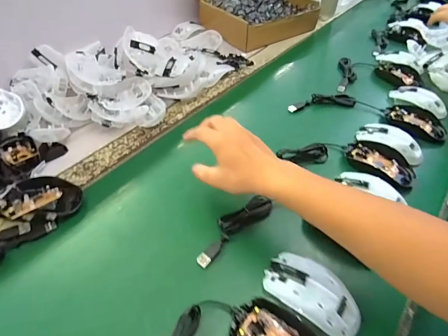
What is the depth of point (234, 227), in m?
0.408
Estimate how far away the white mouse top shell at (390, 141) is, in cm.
52.9
